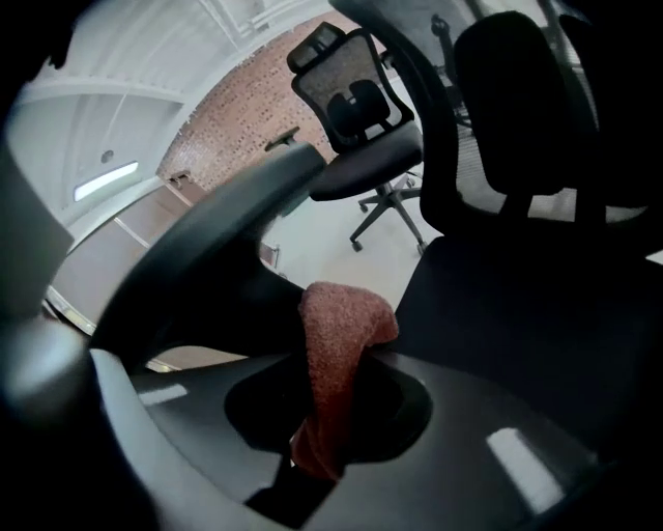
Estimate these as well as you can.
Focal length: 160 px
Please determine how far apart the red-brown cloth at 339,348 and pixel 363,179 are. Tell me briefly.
Somewhere around 53.8 cm.
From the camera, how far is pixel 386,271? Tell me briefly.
Roughly 73.1 cm from the viewpoint.
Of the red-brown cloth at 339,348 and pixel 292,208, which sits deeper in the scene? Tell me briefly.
I think pixel 292,208.
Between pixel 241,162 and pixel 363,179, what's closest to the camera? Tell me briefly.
Closer: pixel 363,179
